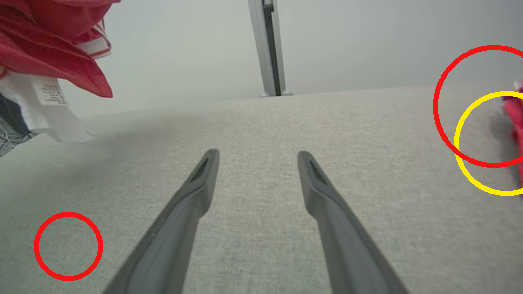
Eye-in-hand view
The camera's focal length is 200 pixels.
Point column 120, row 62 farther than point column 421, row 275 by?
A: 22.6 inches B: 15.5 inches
A
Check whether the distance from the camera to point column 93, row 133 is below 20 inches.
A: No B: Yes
B
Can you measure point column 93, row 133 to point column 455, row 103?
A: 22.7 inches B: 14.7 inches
A
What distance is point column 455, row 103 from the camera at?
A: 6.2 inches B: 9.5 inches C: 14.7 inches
B
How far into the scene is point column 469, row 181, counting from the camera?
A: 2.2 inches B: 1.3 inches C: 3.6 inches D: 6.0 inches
D
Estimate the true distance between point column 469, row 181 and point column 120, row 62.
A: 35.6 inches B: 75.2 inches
A
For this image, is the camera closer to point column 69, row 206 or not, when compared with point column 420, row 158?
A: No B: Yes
A
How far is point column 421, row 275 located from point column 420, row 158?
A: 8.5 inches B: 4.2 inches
B
